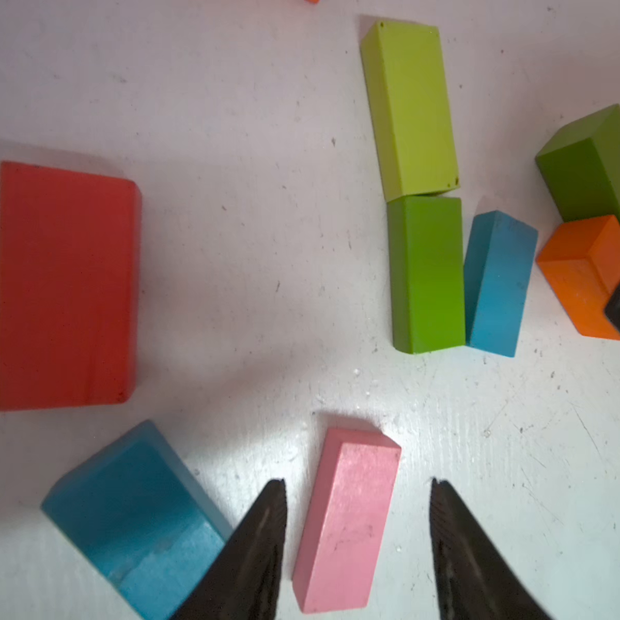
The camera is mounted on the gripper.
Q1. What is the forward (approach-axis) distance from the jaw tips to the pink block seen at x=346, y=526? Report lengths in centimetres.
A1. Around 2 cm

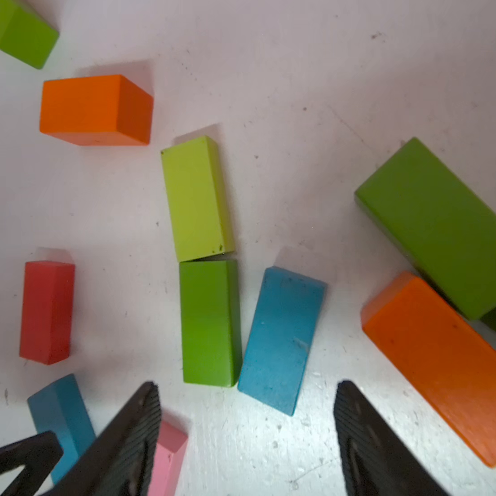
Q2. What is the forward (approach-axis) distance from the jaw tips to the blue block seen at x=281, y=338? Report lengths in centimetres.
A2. Around 5 cm

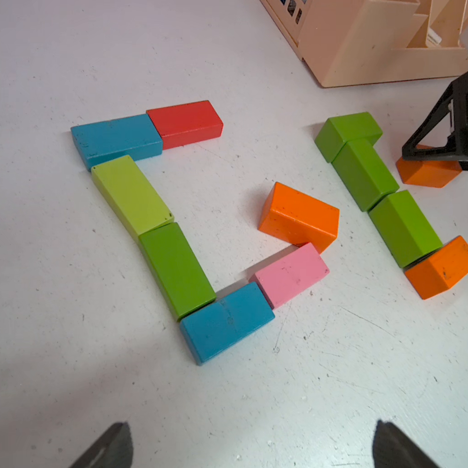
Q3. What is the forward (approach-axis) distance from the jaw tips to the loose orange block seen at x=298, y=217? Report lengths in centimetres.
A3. Around 17 cm

